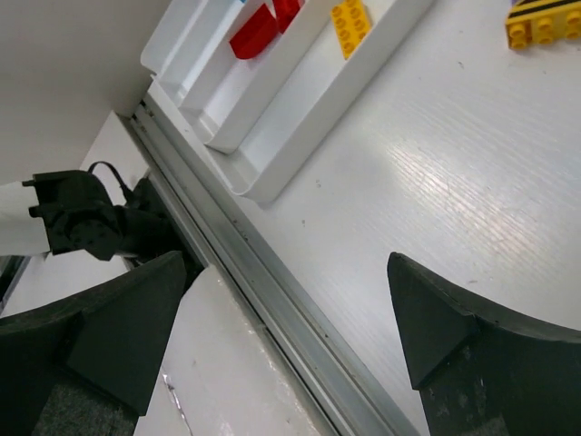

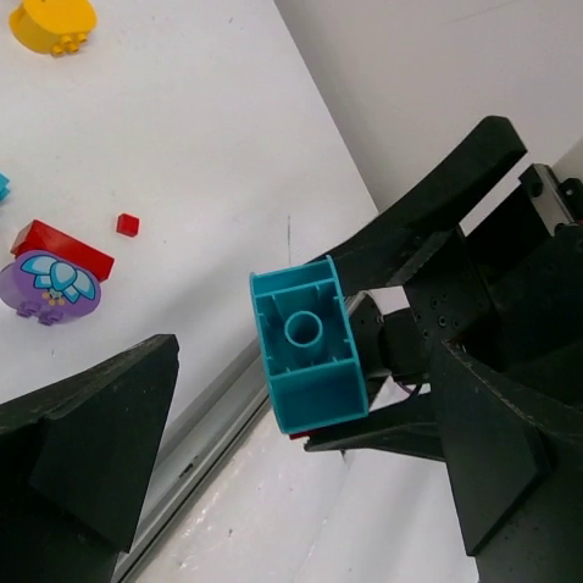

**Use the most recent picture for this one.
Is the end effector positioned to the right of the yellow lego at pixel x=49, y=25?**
Yes

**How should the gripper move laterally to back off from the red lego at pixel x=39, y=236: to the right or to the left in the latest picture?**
Right

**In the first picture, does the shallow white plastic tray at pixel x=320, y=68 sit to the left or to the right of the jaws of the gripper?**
Right

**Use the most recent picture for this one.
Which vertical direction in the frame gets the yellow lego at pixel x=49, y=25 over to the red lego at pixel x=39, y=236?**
Down

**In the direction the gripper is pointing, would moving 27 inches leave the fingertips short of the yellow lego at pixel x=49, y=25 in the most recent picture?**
No

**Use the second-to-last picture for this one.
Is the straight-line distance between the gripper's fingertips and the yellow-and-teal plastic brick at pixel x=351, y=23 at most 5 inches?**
No

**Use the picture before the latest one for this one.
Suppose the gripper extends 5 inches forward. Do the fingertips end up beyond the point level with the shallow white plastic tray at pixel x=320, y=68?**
No

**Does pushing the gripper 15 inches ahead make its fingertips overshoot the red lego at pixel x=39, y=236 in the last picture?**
Yes

